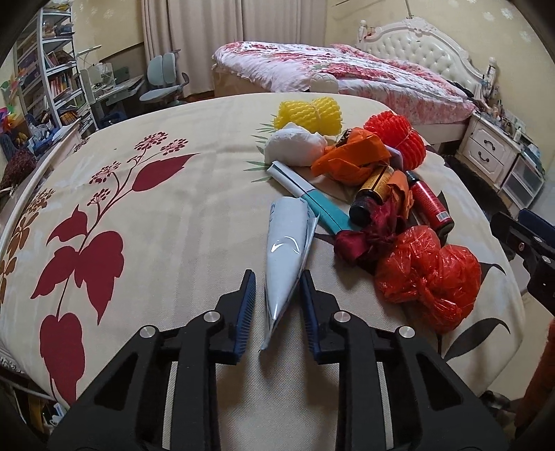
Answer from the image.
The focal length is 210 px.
Question: point (329,227) or point (259,188) nearer to camera
Answer: point (329,227)

Question: point (202,184) or point (264,77) nearer to camera
Answer: point (202,184)

Question: point (311,333) or point (221,269) nearer to camera
Answer: point (311,333)

